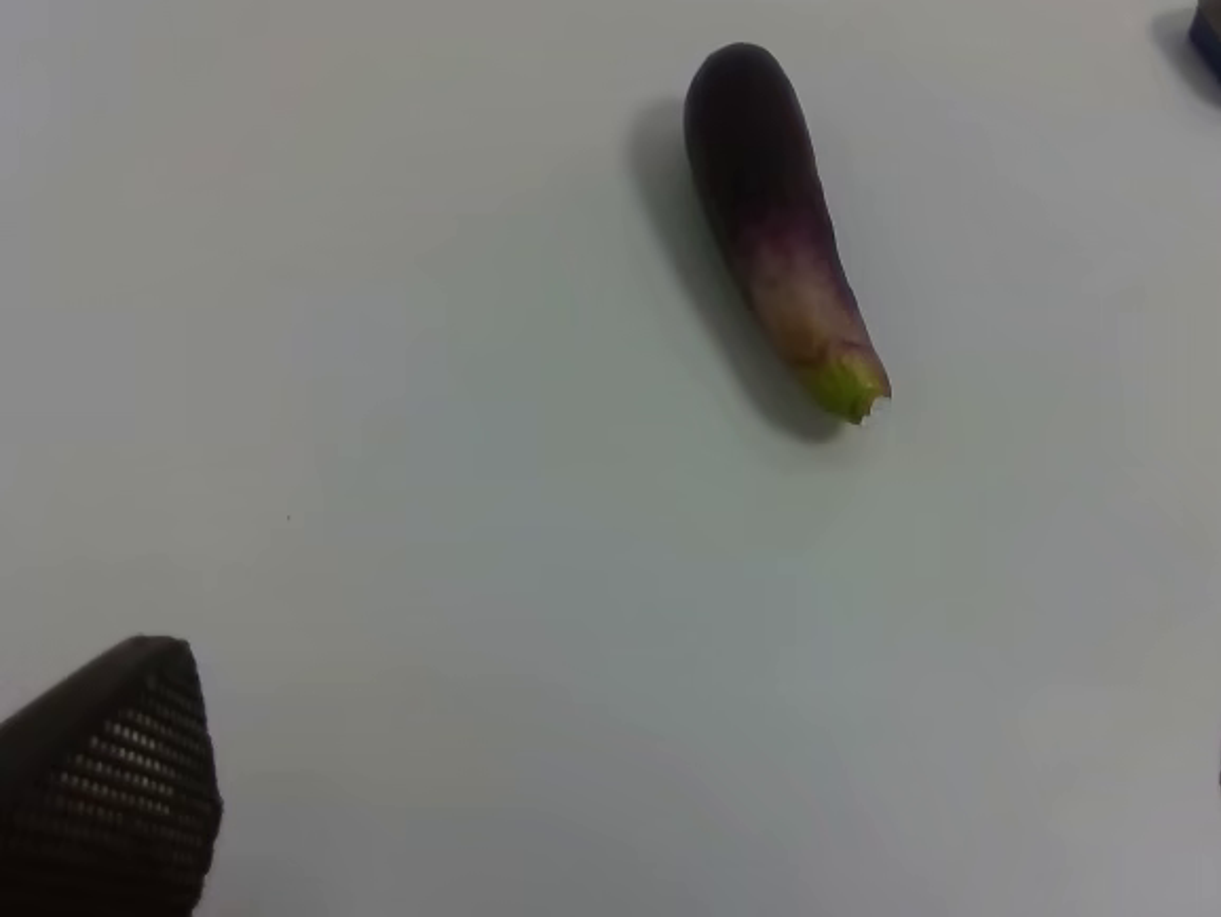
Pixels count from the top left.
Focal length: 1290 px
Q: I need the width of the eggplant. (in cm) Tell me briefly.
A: It's about 3.7 cm across.
